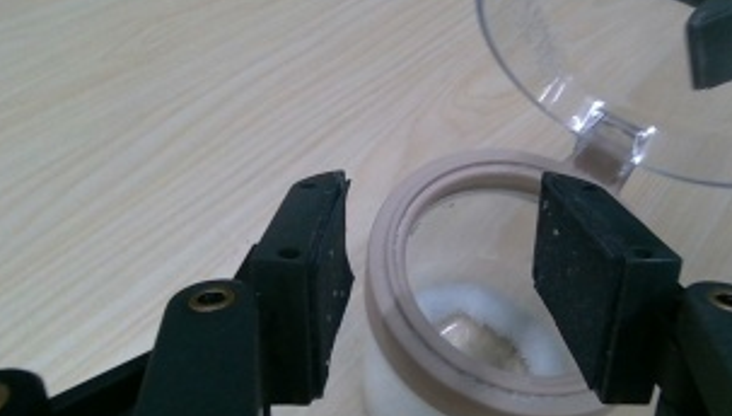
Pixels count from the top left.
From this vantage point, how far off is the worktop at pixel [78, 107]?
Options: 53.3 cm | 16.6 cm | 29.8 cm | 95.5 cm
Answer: 29.8 cm
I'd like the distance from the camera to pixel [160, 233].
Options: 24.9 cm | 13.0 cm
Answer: 24.9 cm
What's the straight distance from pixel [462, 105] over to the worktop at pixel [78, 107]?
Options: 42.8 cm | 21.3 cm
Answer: 21.3 cm
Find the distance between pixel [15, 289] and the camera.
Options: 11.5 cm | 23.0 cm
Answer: 23.0 cm
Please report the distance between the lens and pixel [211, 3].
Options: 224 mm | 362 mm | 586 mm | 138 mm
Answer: 362 mm
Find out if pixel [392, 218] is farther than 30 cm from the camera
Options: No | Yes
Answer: No
